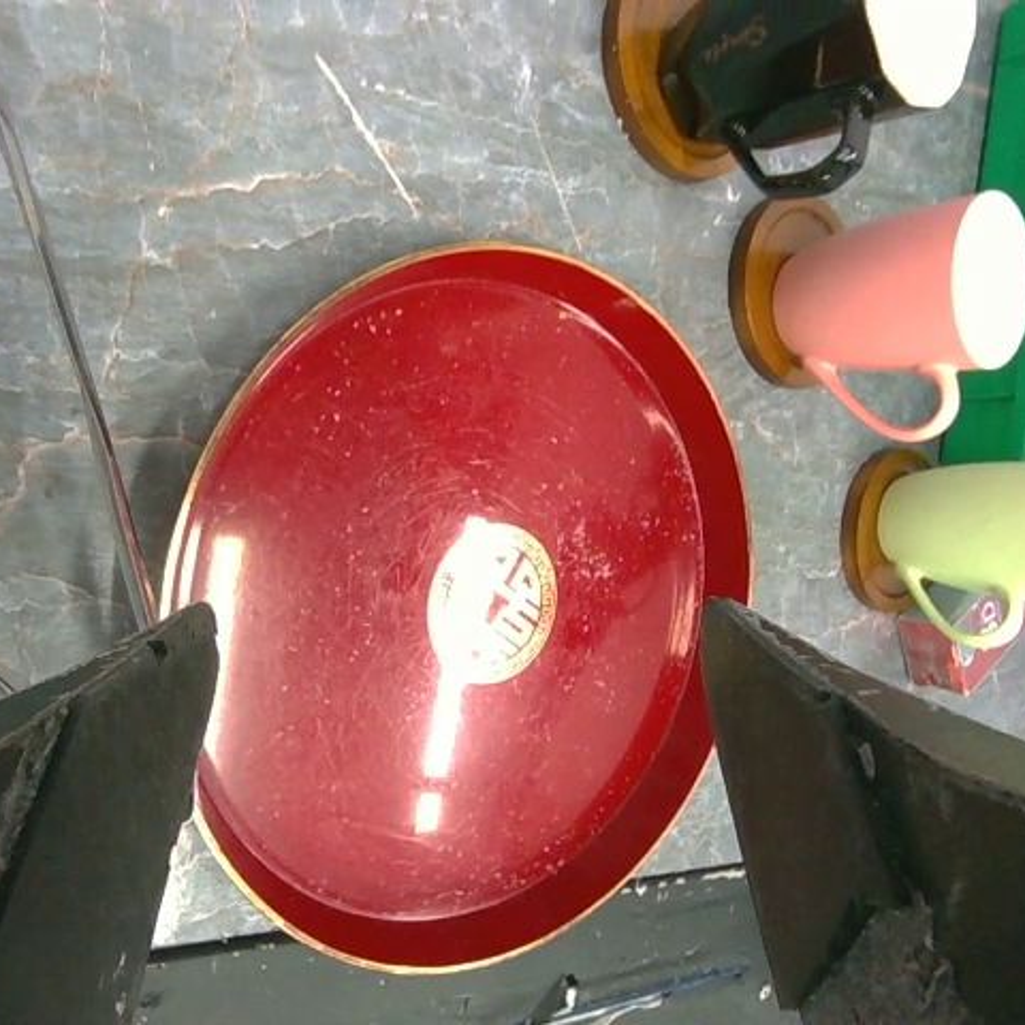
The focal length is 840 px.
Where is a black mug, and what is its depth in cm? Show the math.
Pixel: (757, 73)
Endpoints: (667, 98), (949, 98)
Span in pixels = 949 − 667 = 282 px
Real span ≈ 12.1 cm
Depth = focal length × real span ÷ span in pixels = 840 × 12.1 ÷ 282 = 36.0 cm
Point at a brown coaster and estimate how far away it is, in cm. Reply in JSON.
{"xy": [780, 229], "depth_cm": 45.8}
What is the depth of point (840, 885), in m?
0.095
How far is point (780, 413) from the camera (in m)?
0.486
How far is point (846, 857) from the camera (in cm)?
9.3
